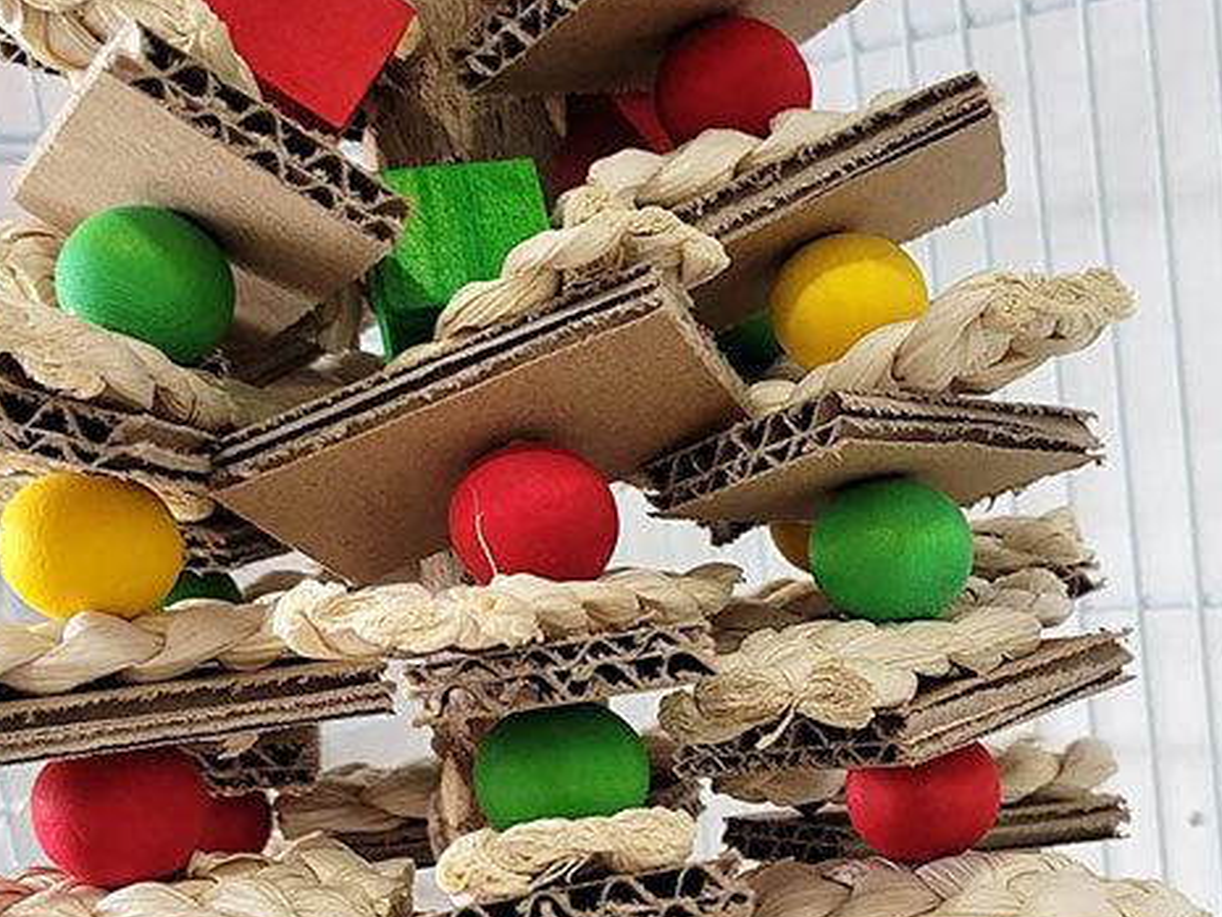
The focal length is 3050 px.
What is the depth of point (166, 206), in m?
0.36
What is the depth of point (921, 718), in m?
0.37
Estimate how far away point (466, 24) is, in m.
0.40
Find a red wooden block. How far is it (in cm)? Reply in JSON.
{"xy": [306, 19], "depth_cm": 35.7}
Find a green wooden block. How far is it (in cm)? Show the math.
Location: (450, 240)
Opposite edges: (379, 324), (521, 158)
Size in the image = √((521 - 379)² + (324 - 158)²) = 218 px
Real size ≈ 2.7 cm
Depth = focal length × real size / size in the image = 3050 × 2.7 / 218 = 37.8 cm
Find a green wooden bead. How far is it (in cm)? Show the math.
Location: (558, 765)
Opposite edges: (471, 776), (645, 755)
Size in the image = √((645 - 471)² + (776 - 755)²) = 175 px
Real size ≈ 2.1 cm
Depth = focal length × real size / size in the image = 3050 × 2.1 / 175 = 36.6 cm
